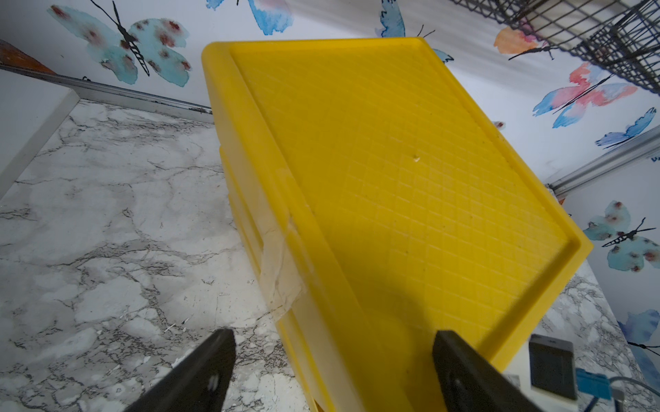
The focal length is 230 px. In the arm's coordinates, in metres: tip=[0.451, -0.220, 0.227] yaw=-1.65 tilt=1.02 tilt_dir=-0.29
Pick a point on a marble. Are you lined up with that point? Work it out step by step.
Marble: pixel (127, 271)
Going straight down, the gripper lands at: (333, 340)
Error right in the picture ≈ -0.172 m
Error up in the picture ≈ 0.070 m
Picture right, in the arm's axes = (cos(yaw), sin(yaw)) = (cos(-1.65), sin(-1.65)) = (-0.079, -0.997)
Picture up, in the arm's axes = (-sin(yaw), cos(yaw)) = (0.997, -0.079)
Move = error right * picture right + error up * picture up = -0.172 * (-0.079, -0.997) + 0.070 * (0.997, -0.079) = (0.083, 0.166) m
New position = tip + move = (0.451, -0.220) + (0.083, 0.166) = (0.534, -0.054) m
Distance to move = sqrt(0.083^2 + 0.166^2) = 0.186 m
Lined up (within 0.02 m)? 0.186 >= 0.02, so no
